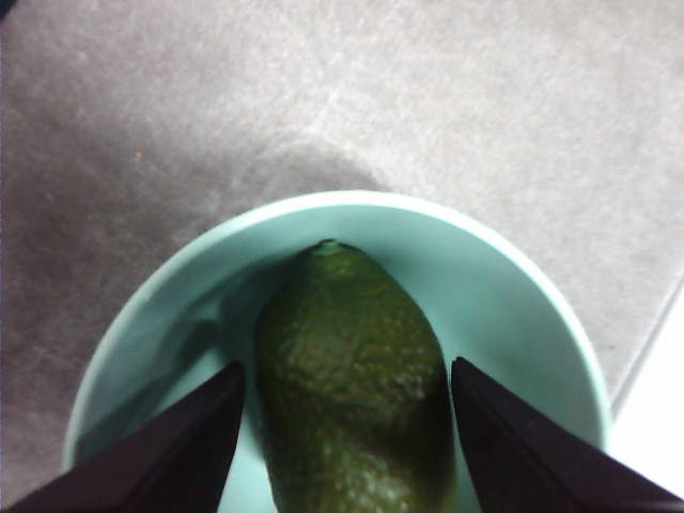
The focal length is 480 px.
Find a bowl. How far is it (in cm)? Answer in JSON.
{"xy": [161, 322], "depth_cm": 11.1}
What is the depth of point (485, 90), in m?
0.175
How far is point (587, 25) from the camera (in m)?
0.183
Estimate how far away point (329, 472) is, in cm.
9.5
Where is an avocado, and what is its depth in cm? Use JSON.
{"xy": [353, 386], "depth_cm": 9.8}
